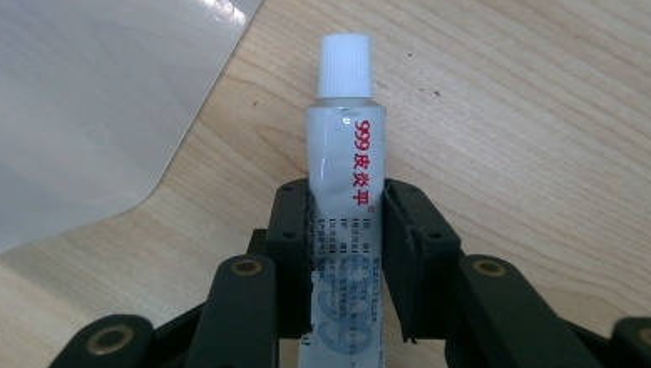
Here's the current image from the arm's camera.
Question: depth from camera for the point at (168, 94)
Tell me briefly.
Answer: Maybe 12.4 centimeters.

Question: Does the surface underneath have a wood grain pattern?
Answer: Yes, it does.

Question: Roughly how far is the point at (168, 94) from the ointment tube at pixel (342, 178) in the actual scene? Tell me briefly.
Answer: About 7.4 centimeters, straight-line.

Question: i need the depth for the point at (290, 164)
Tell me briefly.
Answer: 12.6 centimeters.

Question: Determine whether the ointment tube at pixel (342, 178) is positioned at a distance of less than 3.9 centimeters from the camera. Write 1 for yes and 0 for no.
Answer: 0

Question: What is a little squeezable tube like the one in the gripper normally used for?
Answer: Holding and dispensing cream or ointment

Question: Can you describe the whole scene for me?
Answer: A black two-fingered gripper is closed around a white tube with red and dark printing and a white ribbed cap. Beneath it is a light wood-grain surface. A translucent, smooth-edged sheet or panel sits in the upper left.

